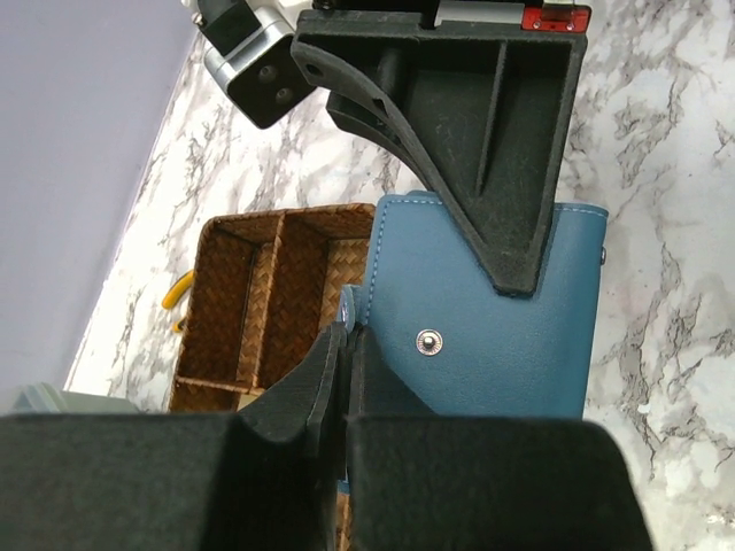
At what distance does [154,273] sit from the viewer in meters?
0.567

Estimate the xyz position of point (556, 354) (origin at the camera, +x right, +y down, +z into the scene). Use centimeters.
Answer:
(5.7, 2.3, 13.9)

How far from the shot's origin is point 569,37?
13.6 centimetres

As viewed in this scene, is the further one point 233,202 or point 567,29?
point 233,202

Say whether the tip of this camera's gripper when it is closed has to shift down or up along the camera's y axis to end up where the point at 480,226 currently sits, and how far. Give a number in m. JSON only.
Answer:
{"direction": "up", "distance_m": 0.037}

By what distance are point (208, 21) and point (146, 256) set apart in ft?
1.528

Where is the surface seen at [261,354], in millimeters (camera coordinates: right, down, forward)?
(-87, 58, 357)

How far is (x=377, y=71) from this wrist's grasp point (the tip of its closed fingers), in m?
0.094

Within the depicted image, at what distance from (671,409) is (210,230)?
0.396 m

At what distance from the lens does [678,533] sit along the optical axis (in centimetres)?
27.6

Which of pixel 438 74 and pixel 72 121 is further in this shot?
pixel 72 121

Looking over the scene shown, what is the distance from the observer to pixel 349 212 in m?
0.360

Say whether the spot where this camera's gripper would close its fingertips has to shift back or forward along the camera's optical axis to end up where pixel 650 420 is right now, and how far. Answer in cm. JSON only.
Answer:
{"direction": "forward", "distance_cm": 14.7}

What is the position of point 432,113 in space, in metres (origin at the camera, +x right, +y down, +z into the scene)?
(0.022, -0.059, 0.159)

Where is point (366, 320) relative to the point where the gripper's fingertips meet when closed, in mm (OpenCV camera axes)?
(5, -5, 7)

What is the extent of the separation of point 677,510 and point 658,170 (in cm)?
23.2

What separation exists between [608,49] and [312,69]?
12.40 inches

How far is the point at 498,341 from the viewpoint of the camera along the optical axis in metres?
0.143

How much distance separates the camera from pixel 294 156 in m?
0.501

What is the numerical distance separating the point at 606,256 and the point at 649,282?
0.034 meters

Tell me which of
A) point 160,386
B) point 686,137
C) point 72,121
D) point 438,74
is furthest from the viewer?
point 72,121

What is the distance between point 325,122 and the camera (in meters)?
0.492

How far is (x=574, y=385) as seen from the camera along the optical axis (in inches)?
5.46

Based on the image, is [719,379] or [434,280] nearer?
[434,280]

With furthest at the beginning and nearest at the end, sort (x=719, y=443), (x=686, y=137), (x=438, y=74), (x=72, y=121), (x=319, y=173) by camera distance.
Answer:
(x=72, y=121), (x=319, y=173), (x=686, y=137), (x=719, y=443), (x=438, y=74)

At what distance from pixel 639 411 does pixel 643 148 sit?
0.193m

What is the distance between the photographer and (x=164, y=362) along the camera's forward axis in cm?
52.0
